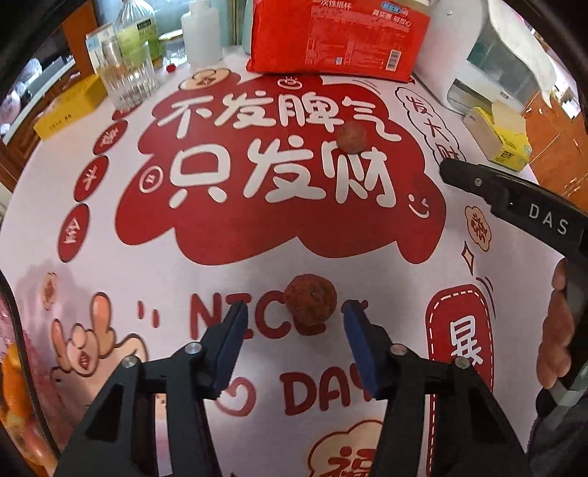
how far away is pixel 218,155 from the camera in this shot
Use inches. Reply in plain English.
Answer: About 7.5 inches.
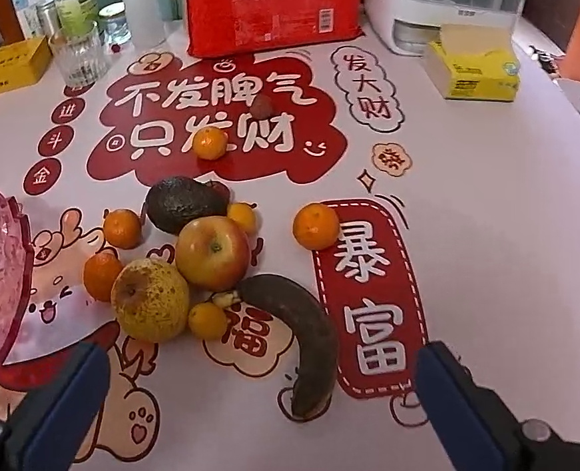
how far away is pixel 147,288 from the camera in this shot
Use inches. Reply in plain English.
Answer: About 12.2 inches.
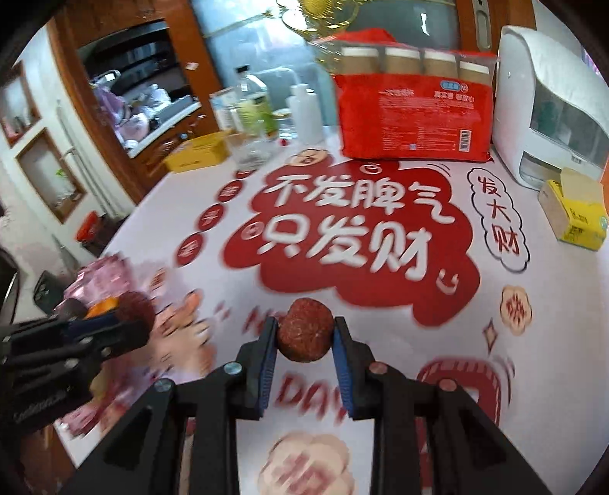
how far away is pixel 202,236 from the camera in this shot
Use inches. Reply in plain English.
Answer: About 13.6 inches.
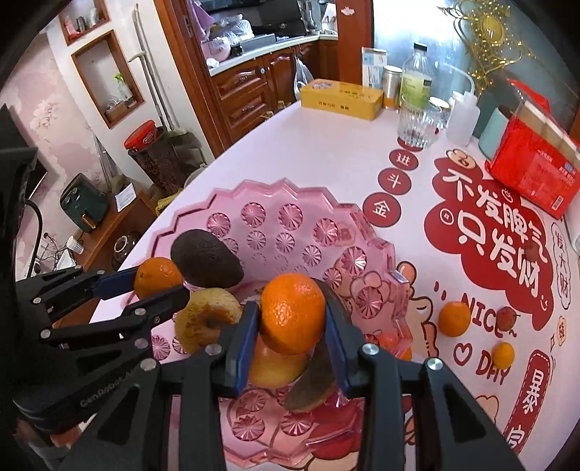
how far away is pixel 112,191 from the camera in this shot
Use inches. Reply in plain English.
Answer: About 41.0 inches.
